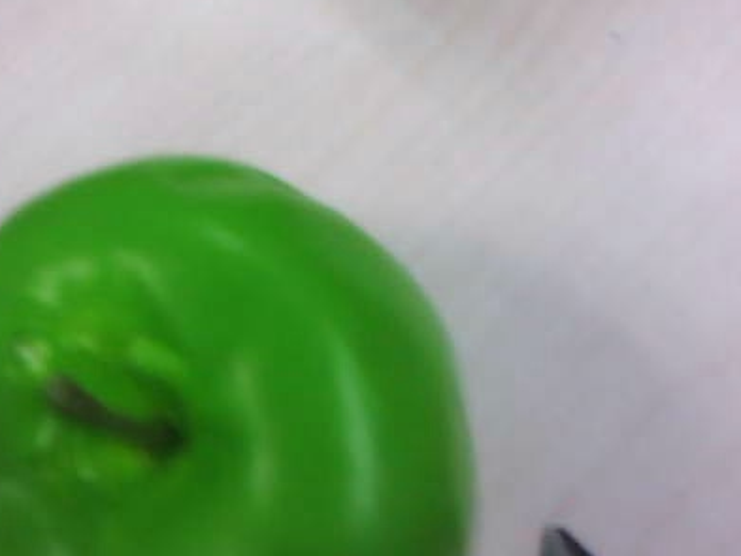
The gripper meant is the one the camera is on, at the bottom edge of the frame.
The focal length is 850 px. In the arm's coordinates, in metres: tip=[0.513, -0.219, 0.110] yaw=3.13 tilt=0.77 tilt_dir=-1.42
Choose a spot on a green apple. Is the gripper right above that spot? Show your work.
Green apple: pixel (176, 404)
Going straight down, the gripper lands at: (205, 541)
Error right in the picture ≈ -0.004 m
Error up in the picture ≈ 0.015 m
Picture right, in the arm's axes = (cos(yaw), sin(yaw)) = (cos(3.13), sin(3.13)) = (-1.000, 0.012)
Picture up, in the arm's axes = (-sin(yaw), cos(yaw)) = (-0.012, -1.000)
Move = error right × picture right + error up × picture up = -0.004 × (-1.000, 0.012) + 0.015 × (-0.012, -1.000) = (0.004, -0.015) m
New position = tip + move = (0.513, -0.219) + (0.004, -0.015) = (0.517, -0.234) m
Length of the move = √(0.004² + (-0.015)²) = 0.016 m
Lined up (within 0.02 m)? 0.016 < 0.02, so yes
